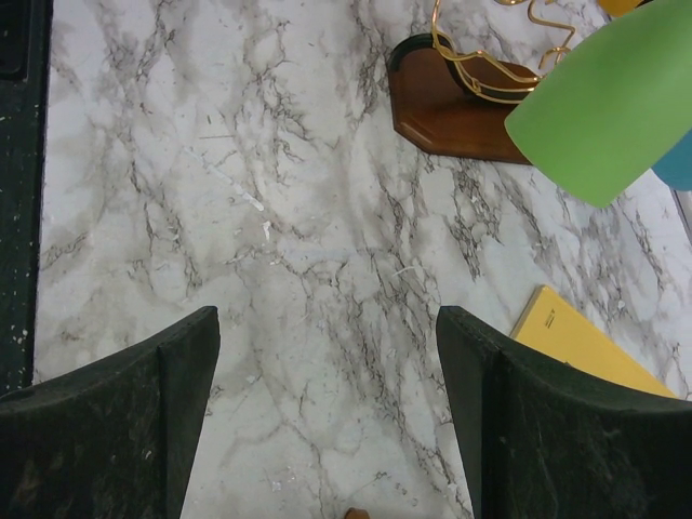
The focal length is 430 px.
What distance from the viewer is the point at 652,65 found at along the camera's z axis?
0.203 metres

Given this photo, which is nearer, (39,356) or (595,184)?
(595,184)

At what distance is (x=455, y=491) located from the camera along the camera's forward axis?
35.8cm

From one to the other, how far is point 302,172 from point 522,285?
0.828 ft

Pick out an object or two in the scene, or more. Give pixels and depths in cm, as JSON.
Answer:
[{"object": "green bowl", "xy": [616, 108], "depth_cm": 21.2}, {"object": "marble", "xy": [325, 358], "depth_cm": 36.1}]

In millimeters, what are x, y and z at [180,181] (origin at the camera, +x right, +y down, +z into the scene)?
(-147, -70, 372)

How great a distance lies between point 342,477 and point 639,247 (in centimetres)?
43.4

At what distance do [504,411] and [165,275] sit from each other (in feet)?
1.031

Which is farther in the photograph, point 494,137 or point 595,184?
point 494,137

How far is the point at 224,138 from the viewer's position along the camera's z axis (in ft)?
1.298

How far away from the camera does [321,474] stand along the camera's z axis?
0.333 meters

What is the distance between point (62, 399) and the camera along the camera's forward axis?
71 millimetres

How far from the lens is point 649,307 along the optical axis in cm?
48.0

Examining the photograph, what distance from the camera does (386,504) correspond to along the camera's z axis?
0.340 meters

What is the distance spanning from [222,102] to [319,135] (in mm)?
98

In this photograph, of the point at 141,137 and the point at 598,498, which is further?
the point at 141,137

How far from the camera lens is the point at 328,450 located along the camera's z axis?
0.340 meters

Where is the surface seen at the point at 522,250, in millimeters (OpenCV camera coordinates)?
(186, -12, 453)
